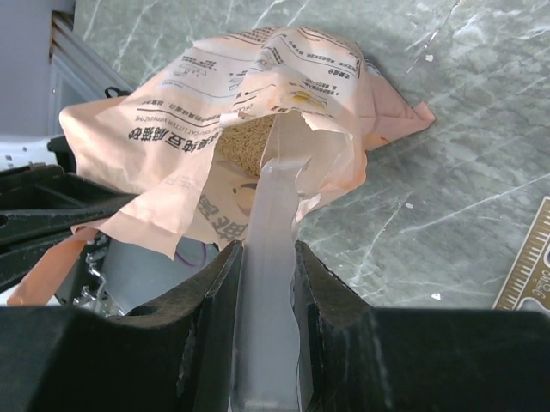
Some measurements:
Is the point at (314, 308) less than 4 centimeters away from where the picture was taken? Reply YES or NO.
NO.

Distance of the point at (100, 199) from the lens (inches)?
9.0 inches.

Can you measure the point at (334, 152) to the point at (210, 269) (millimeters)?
112 millimeters.

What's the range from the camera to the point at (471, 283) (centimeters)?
34.3 centimeters.

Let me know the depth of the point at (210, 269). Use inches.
4.1 inches.

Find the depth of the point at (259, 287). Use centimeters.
13.4 centimeters.

